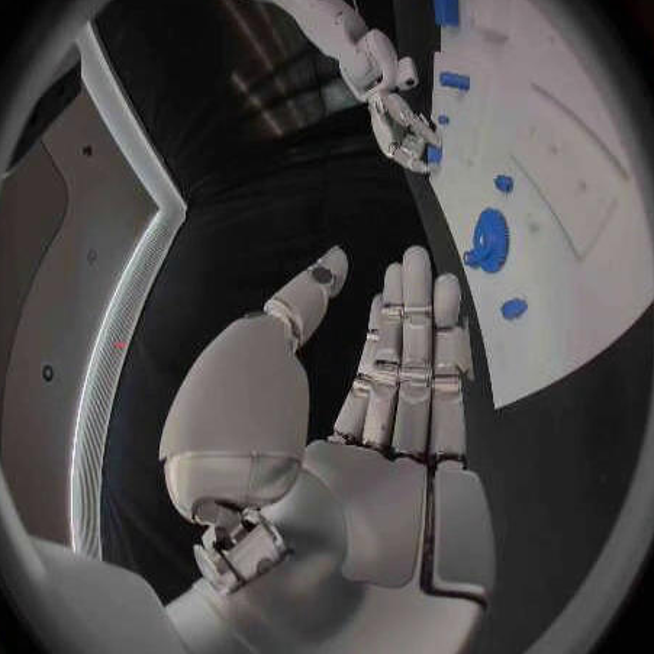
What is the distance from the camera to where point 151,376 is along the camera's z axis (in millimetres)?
841

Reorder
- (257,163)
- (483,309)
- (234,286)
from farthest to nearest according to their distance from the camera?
1. (257,163)
2. (234,286)
3. (483,309)

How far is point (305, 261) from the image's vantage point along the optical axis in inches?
33.69

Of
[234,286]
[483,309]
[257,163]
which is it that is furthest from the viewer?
[257,163]

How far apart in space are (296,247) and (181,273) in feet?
2.812

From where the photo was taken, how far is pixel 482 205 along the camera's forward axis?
18.6 cm

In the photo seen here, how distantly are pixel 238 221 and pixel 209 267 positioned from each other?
1.045 feet

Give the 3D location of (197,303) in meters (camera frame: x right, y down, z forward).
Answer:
(-0.707, -0.103, 0.936)

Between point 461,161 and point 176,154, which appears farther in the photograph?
point 176,154

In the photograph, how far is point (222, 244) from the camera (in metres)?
1.083

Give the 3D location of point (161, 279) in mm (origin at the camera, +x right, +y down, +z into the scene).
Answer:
(-1262, -296, 1167)

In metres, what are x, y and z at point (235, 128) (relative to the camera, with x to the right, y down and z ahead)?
(-0.613, -1.085, 0.989)

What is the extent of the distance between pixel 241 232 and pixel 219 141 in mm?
668

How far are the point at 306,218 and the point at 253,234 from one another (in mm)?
326

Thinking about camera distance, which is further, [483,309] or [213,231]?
[213,231]

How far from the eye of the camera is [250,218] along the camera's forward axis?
3.651ft

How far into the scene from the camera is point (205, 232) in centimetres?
120.8

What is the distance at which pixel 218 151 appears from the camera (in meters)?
1.115

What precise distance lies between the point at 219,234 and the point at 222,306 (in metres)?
0.532

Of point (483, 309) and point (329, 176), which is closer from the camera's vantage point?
point (483, 309)

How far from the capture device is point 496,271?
0.174m

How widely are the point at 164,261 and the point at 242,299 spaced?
107.0 centimetres

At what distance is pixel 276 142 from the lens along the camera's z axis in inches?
43.51
